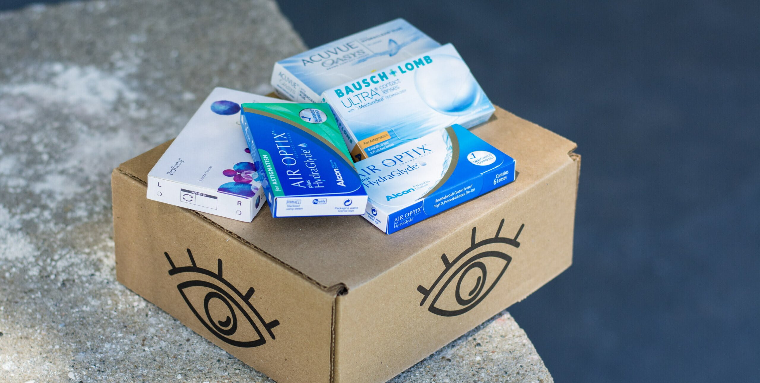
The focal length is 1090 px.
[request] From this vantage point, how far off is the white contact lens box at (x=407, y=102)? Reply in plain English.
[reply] The depth is 77.4 centimeters.
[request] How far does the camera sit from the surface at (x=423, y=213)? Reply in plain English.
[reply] 70.7 centimeters, roughly.
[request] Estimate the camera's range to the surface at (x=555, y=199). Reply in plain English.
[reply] Approximately 77.3 centimeters.
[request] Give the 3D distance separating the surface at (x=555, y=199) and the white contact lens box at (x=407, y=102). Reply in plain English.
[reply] It comes to 12.6 centimeters.
